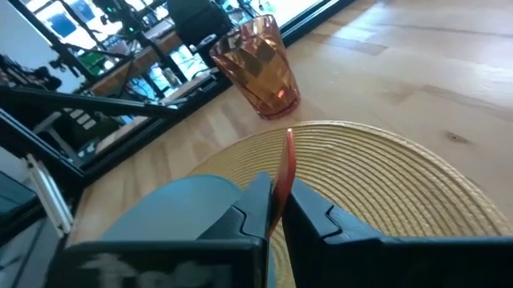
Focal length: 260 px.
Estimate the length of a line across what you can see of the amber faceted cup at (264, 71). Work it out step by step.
Physical size ≈ 13.0 cm
Opposite edges: (237, 29), (291, 111)
Apparent size = √((291 - 237)² + (111 - 29)²) = 98 px
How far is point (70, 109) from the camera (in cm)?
42.5
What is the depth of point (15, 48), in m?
2.87
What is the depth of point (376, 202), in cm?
20.3
